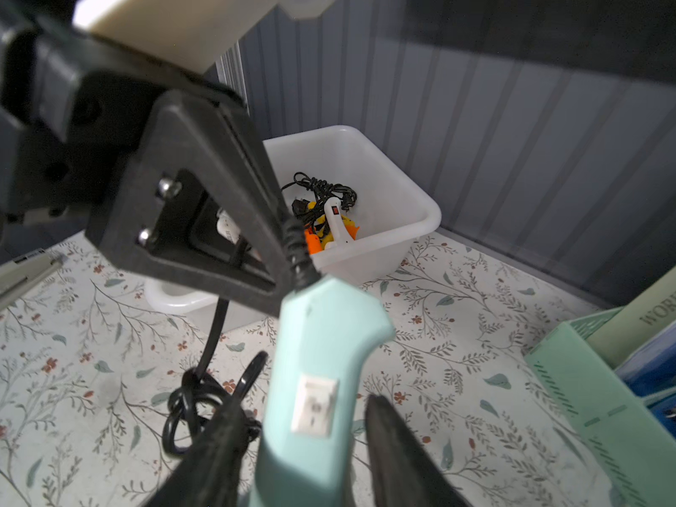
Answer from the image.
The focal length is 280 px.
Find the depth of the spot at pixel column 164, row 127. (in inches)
The spot at pixel column 164, row 127 sits about 4 in away.
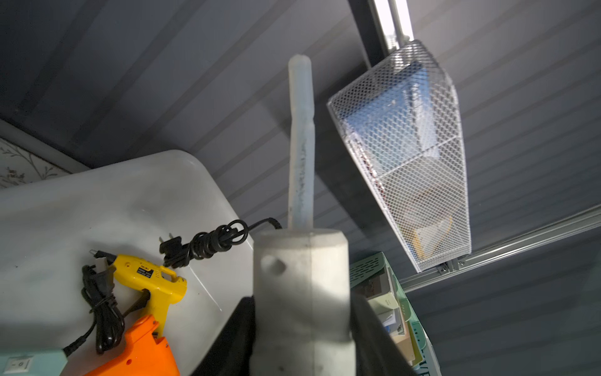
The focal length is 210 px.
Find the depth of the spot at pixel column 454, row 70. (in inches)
The spot at pixel column 454, row 70 sits about 12 in away.
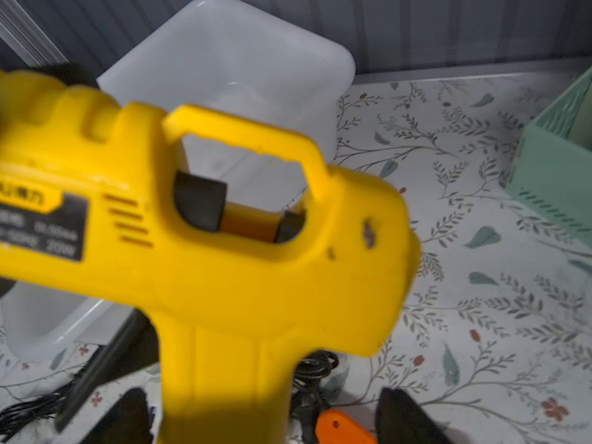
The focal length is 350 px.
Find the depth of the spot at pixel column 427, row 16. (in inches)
The spot at pixel column 427, row 16 sits about 18 in away.
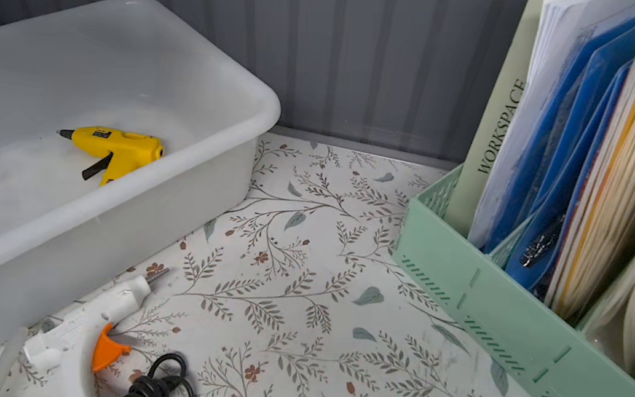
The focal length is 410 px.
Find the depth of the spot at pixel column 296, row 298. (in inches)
The spot at pixel column 296, row 298 sits about 16 in away.
